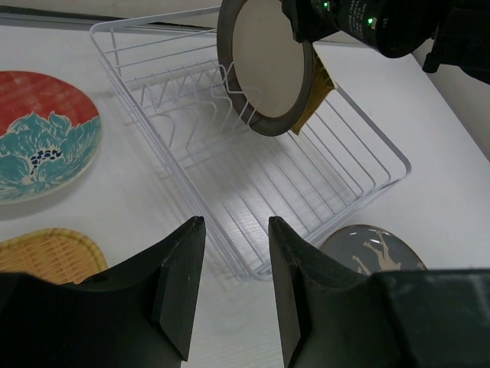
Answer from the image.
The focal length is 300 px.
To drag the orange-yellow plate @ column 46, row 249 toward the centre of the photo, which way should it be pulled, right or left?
Right.
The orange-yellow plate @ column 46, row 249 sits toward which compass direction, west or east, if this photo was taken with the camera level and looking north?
West.
